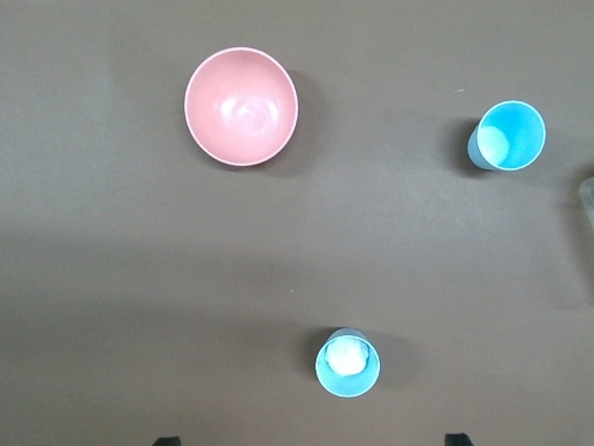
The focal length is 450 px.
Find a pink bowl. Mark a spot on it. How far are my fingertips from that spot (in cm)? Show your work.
Where the fingertips would meet: pixel (315, 440), depth ≈ 16.4 cm
Pink bowl: pixel (241, 106), depth ≈ 55.2 cm
Forward = object depth - fingertip depth = 55.2 - 16.4 = 38.8 cm
Right of the fingertips ≈ -11.8 cm
Down from the fingertips ≈ -27.3 cm
Distance = sqrt(forward^2 + right^2 + down^2) = sqrt(38.8^2 + (-11.8)^2 + (-27.3)^2) = 48.9 cm
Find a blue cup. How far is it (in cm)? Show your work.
Position in the image: (509, 137)
Edges: (506, 101), (506, 169)
Size in pixels = 169 - 101 = 68 px
Real size ≈ 7.9 cm
Depth = focal length * real size / size in pixels = 450 * 7.9 / 68 = 52.3 cm
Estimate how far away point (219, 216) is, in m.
0.585
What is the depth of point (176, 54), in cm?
55.6
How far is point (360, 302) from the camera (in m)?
0.599
